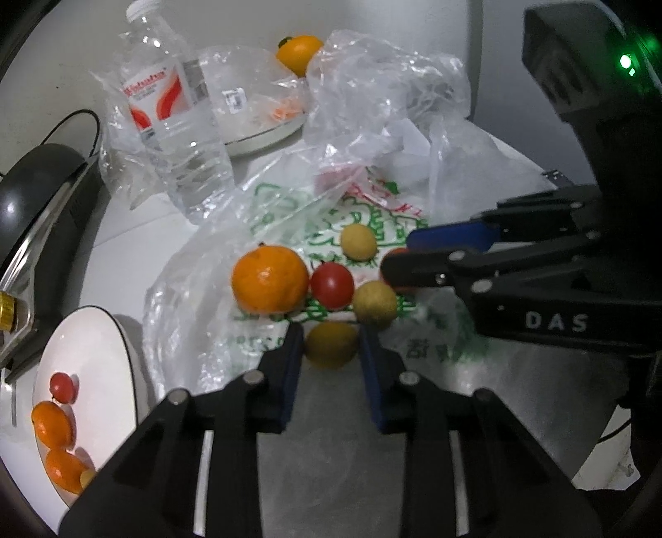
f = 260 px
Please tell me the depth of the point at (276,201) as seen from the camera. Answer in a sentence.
From the lens, the point at (276,201) is about 18 cm away.
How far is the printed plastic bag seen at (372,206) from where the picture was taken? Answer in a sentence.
From where the picture was taken, the printed plastic bag seen at (372,206) is about 19 cm away.
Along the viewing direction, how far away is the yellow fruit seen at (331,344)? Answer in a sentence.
In this image, the depth of the yellow fruit seen at (331,344) is roughly 11 cm.
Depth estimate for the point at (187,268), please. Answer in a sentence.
The distance from the camera to the point at (187,268) comes out to 13 cm.
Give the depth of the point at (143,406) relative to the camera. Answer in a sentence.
The camera sees the point at (143,406) at a depth of 10 cm.
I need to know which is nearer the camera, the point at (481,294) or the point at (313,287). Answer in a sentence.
Of the point at (313,287) and the point at (481,294), the one nearer the lens is the point at (481,294).
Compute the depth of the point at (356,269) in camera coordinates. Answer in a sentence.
The point at (356,269) appears at a camera distance of 17 cm.
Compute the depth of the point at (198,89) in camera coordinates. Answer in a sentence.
From the lens, the point at (198,89) is about 14 cm away.
